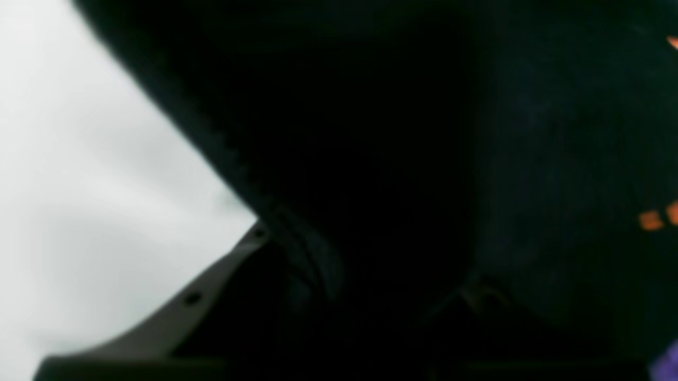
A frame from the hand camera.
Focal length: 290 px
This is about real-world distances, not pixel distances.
### What's the spatial distance between the spot at pixel x=113, y=308 and the spot at pixel x=14, y=214? Reply in plain English.
Straight line: 0.076 m.

### What's the spatial distance between the spot at pixel x=76, y=187 and the spot at pixel x=156, y=224? Reply in plain English.
Straight line: 0.045 m.

### What's the spatial distance between the spot at pixel x=191, y=252 and the spot at pixel x=105, y=310? Reply in plain English.
Straight line: 0.073 m.

### Estimate depth: the spot at pixel x=113, y=308. Reply in plain English.
The spot at pixel x=113, y=308 sits about 0.177 m away.

### I'd like the distance from the camera to the spot at pixel x=14, y=214. Reply in plain English.
Somewhere near 0.159 m.

### Tell me the distance from the camera to the spot at pixel x=156, y=224. Reply in plain English.
Roughly 0.161 m.

